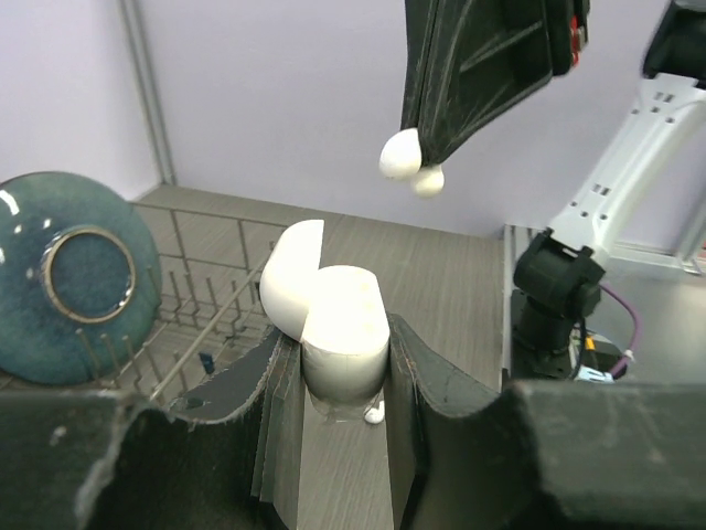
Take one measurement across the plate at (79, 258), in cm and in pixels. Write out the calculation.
True size ≈ 20.5 cm
Edge pixels: (81, 176), (81, 382)
Apparent size = 382 − 176 = 206 px
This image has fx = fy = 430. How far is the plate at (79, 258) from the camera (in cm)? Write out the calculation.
Depth = focal length × true size ÷ apparent size = 430 × 20.5 ÷ 206 = 42.8 cm
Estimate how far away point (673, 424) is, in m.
0.03
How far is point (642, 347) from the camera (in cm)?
55.5
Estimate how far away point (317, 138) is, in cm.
81.0
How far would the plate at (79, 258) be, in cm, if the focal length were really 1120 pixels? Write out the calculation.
Depth = focal length × true size ÷ apparent size = 1120 × 20.5 ÷ 206 = 111.5 cm
